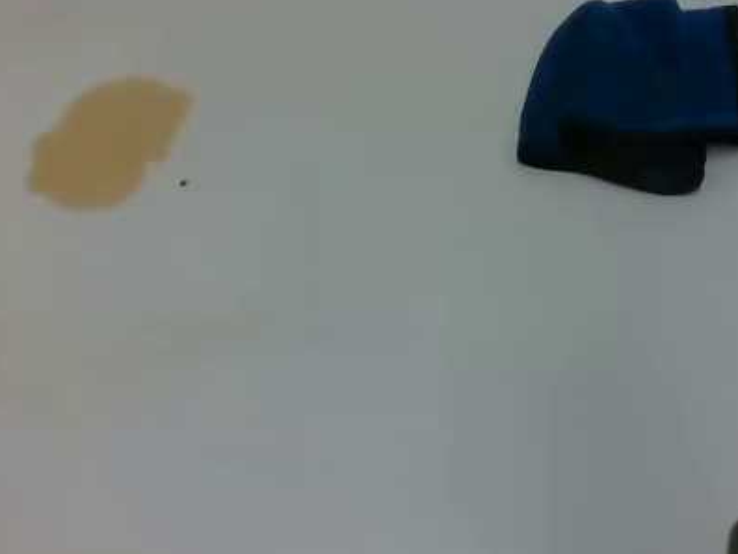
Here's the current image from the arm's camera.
the stain at pixel (x=110, y=142) measured width: 97 mm
the rag at pixel (x=642, y=95) → the stain at pixel (x=110, y=142) length: 291 mm
